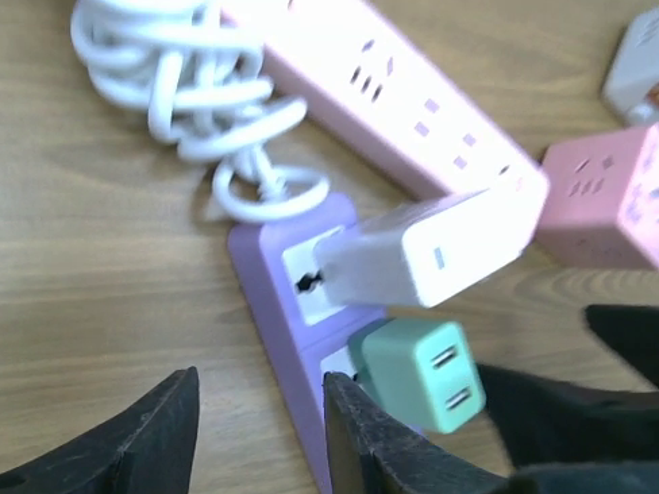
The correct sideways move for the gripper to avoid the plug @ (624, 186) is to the left.
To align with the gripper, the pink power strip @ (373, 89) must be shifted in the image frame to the left.
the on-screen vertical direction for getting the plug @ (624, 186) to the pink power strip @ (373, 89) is up
